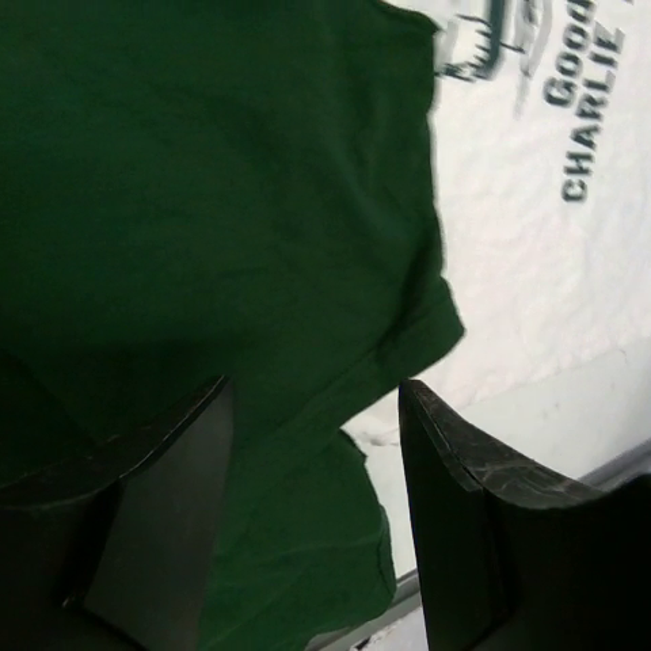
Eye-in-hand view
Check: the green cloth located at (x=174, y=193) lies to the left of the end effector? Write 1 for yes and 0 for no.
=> 1
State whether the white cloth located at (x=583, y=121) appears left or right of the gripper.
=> Right.
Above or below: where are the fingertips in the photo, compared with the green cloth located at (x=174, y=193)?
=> Below.
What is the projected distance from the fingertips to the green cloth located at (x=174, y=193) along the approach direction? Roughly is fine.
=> 7 centimetres.
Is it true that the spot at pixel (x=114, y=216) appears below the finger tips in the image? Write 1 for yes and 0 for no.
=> 0.
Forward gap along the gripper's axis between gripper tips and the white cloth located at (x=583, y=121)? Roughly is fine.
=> 23 centimetres.
